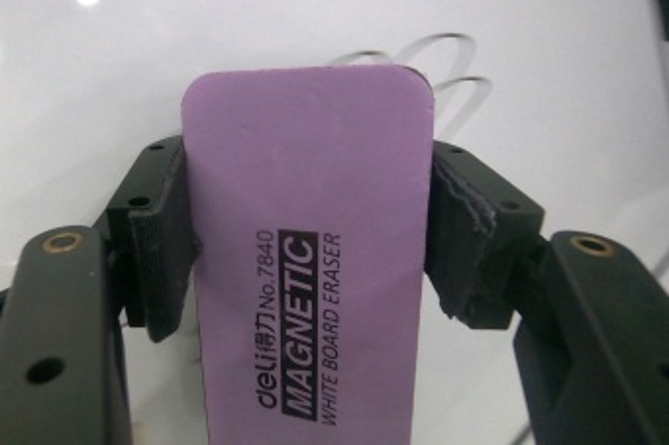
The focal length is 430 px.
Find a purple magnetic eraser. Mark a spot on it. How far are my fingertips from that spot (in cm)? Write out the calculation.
Where the fingertips would meet: pixel (293, 191), depth ≈ 10.8 cm
Purple magnetic eraser: pixel (307, 138), depth ≈ 9.0 cm
Ahead = object depth - fingertip depth = 9.0 - 10.8 = -1.8 cm
Right of the fingertips ≈ 0.2 cm
Down from the fingertips ≈ -1.0 cm
Straight-line distance = √(ahead² + right² + down²) = √((-1.8)² + 0.2² + (-1.0)²) = 2.1 cm
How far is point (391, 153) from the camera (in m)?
0.088
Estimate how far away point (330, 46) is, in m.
0.130
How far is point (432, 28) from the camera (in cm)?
14.5
